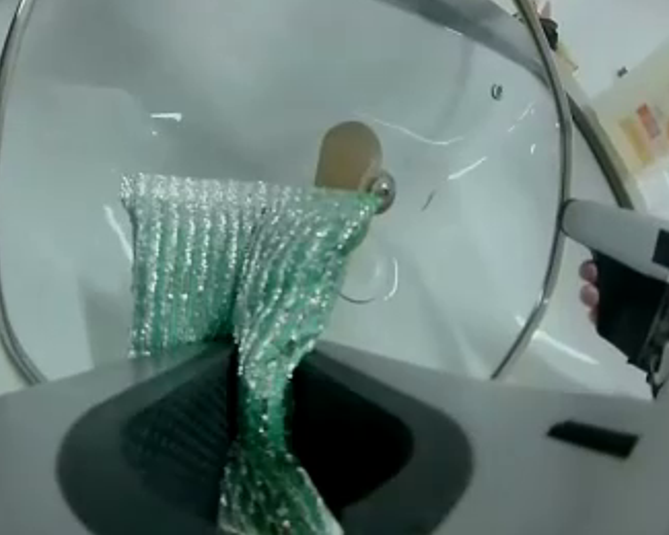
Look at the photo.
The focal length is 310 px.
[INFO] camera range to the spot at (x=371, y=46): 15 cm
[INFO] 3D distance between the spot at (x=295, y=138) and the spot at (x=357, y=105): 5 cm
[INFO] nearer the camera, the spot at (x=256, y=328) or the spot at (x=451, y=48): The spot at (x=256, y=328)
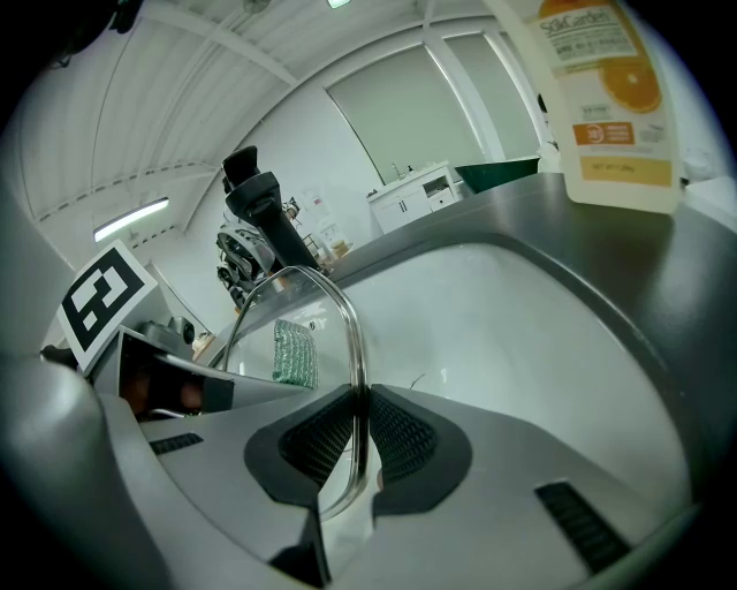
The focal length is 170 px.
[INFO] camera range to the spot at (x=388, y=269): 18 cm
[INFO] 3D distance between the spot at (x=382, y=153) and the spot at (x=309, y=441): 274 cm
[INFO] nearer the camera, the spot at (x=309, y=441) or the spot at (x=211, y=314): The spot at (x=309, y=441)
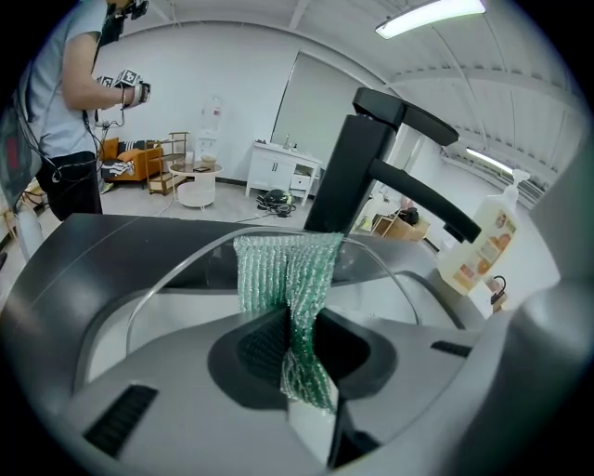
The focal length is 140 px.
[INFO] camera range to the spot at (x=293, y=123): 193 cm
[INFO] 3D distance between the spot at (x=249, y=129) and the spot at (x=291, y=327): 249 cm
[INFO] nearer the camera, the spot at (x=374, y=213) or the spot at (x=310, y=195): The spot at (x=374, y=213)
